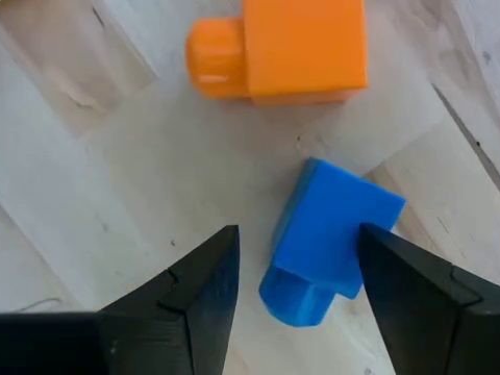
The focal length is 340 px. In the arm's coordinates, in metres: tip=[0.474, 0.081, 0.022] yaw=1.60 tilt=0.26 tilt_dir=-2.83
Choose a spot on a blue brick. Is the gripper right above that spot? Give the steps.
Blue brick: pixel (328, 245)
Going straight down, the gripper lands at: (307, 242)
Error right in the image ≈ 0.007 m
Error up in the image ≈ -0.001 m
Image right, in the arm's axes = (cos(yaw), sin(yaw)) = (cos(1.60), sin(1.60)) = (-0.029, 1.000)
Image up, in the arm's axes = (-sin(yaw), cos(yaw)) = (-1.000, -0.029)
Move = error right × image right + error up × image up = 0.007 × (-0.029, 1.000) + (-0.001) × (-1.000, -0.029) = (0.001, 0.007) m
New position = tip + move = (0.474, 0.081) + (0.001, 0.007) = (0.475, 0.088) m
Distance to move = √(0.001² + 0.007²) = 0.007 m
Lined up (within 0.02 m)? 0.007 < 0.02, so yes
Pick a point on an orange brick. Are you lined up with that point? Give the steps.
Orange brick: pixel (292, 47)
Going straight down, the gripper lands at: (307, 242)
Error right in the image ≈ -0.005 m
Error up in the image ≈ 0.061 m
Image right, in the arm's axes = (cos(yaw), sin(yaw)) = (cos(1.60), sin(1.60)) = (-0.029, 1.000)
Image up, in the arm's axes = (-sin(yaw), cos(yaw)) = (-1.000, -0.029)
Move = error right × image right + error up × image up = -0.005 × (-0.029, 1.000) + 0.061 × (-1.000, -0.029) = (-0.061, -0.007) m
New position = tip + move = (0.474, 0.081) + (-0.061, -0.007) = (0.413, 0.074) m
Distance to move = √((-0.061)² + (-0.007)²) = 0.061 m
Lined up (within 0.02 m)? 0.061 ≥ 0.02, so no
